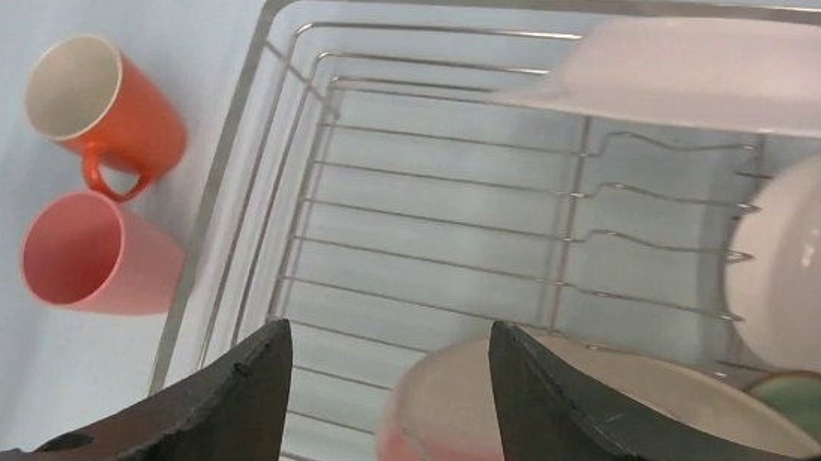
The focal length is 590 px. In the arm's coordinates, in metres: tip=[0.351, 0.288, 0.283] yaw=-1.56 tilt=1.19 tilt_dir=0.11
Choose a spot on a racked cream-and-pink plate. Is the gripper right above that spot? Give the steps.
Racked cream-and-pink plate: pixel (439, 452)
Where the gripper would land: (465, 385)
Error right in the image ~ -0.005 m
Error up in the image ~ -0.030 m
Image right, in the arm's axes = (cos(yaw), sin(yaw)) = (cos(-1.56), sin(-1.56)) = (0.011, -1.000)
Image up, in the arm's axes = (-sin(yaw), cos(yaw)) = (1.000, 0.011)
Move = error right * image right + error up * image up = -0.005 * (0.011, -1.000) + (-0.030) * (1.000, 0.011) = (-0.030, 0.005) m
New position = tip + move = (0.351, 0.288) + (-0.030, 0.005) = (0.321, 0.293) m
Length of the move = sqrt((-0.030)**2 + 0.005**2) = 0.030 m
Lined up (within 0.02 m)? 0.030 >= 0.02, so no
